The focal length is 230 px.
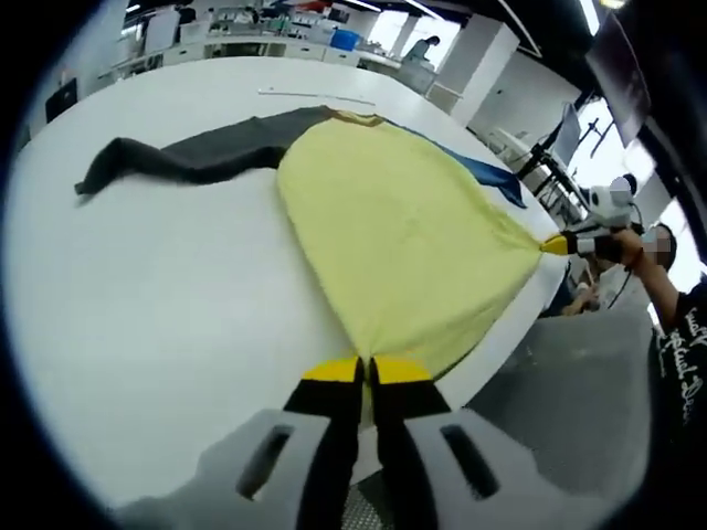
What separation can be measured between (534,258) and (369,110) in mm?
446

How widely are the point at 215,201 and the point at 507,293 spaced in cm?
31.9

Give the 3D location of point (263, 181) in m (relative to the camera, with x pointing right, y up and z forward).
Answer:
(-0.102, 0.079, 0.212)

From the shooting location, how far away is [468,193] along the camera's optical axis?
13.02 inches

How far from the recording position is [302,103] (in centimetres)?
36.7

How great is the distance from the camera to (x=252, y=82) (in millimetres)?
387

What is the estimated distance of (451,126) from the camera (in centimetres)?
65.8

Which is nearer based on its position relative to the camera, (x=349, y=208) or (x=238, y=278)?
(x=238, y=278)

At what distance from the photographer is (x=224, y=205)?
179mm

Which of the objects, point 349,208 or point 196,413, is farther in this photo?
point 349,208

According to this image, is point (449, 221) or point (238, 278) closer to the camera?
point (238, 278)

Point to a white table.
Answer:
(155, 320)

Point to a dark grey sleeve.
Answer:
[193,160]

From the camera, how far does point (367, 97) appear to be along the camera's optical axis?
517mm

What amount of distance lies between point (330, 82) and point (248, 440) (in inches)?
29.51

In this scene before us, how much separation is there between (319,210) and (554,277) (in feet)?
1.423

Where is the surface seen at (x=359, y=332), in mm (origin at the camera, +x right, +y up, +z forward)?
(-3, -48, 146)

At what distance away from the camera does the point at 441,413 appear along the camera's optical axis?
0.207ft

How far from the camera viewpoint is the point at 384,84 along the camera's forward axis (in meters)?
0.754
